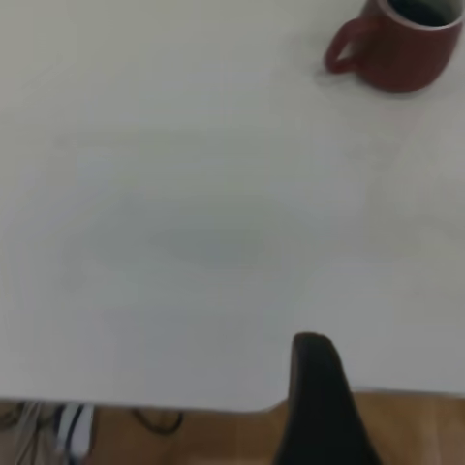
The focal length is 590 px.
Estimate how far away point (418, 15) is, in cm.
54.3
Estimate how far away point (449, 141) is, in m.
0.57
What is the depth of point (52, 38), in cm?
61.2
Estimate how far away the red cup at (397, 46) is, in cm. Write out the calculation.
Physical span ~ 10.9 cm
Edge pixels: (329, 46), (455, 46)
Span in the image = 455 - 329 = 126 px
Depth = focal length * physical span / span in the image = 590 * 10.9 / 126 = 51.0 cm
